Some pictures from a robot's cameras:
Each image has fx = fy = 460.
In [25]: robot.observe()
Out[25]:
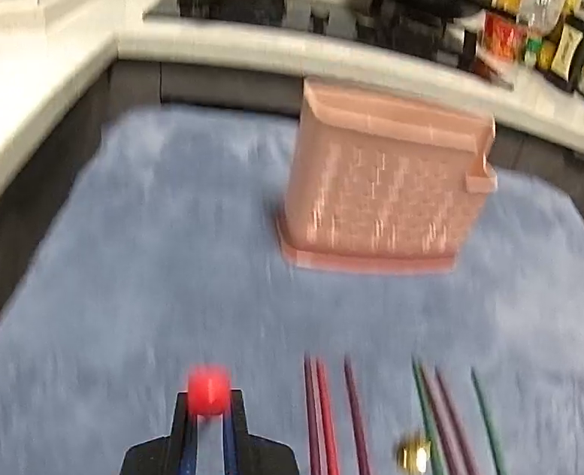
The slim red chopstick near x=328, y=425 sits 30.4 centimetres from the camera.
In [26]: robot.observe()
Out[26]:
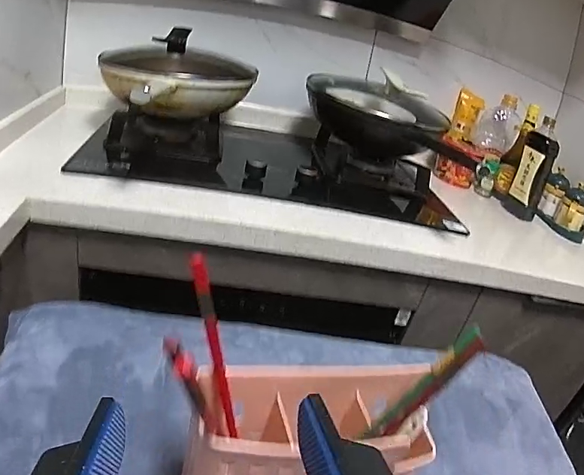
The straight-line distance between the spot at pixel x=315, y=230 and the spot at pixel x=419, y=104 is 48.2 centimetres.
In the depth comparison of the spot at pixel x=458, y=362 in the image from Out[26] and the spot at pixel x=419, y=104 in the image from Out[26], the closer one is the spot at pixel x=458, y=362 in the image from Out[26].
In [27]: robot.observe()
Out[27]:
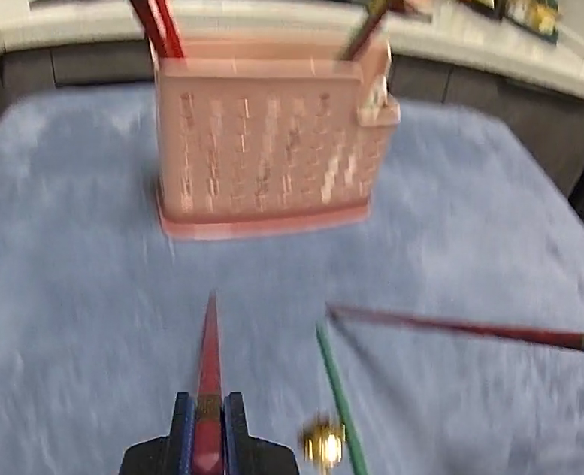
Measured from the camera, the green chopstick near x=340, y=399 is 28.3 centimetres away.
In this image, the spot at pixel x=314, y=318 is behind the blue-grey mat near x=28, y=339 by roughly 5.6 centimetres.
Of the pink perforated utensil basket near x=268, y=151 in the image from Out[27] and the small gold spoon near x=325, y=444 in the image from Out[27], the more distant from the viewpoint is the pink perforated utensil basket.
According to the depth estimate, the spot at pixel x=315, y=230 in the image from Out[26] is 72.3 centimetres from the camera.
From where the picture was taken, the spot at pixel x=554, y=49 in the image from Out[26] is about 119.4 centimetres away.
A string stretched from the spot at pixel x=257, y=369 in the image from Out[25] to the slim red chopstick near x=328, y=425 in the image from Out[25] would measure 6.7 centimetres.
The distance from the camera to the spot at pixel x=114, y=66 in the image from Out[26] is 77.2 centimetres.
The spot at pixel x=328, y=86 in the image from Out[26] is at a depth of 101.0 centimetres.
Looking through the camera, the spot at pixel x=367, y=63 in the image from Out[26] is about 117.3 centimetres away.
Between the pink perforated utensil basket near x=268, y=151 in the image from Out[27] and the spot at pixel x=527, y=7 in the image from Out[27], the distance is 115.9 centimetres.
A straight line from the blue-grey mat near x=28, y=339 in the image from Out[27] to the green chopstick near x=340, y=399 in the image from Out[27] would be 21.5 centimetres long.
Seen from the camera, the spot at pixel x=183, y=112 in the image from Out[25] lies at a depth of 60.3 centimetres.
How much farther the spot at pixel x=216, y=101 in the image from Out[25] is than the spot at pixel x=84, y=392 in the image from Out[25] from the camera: 51.7 centimetres.
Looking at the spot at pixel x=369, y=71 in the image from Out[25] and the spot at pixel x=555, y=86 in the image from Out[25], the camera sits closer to the spot at pixel x=369, y=71 in the image from Out[25].
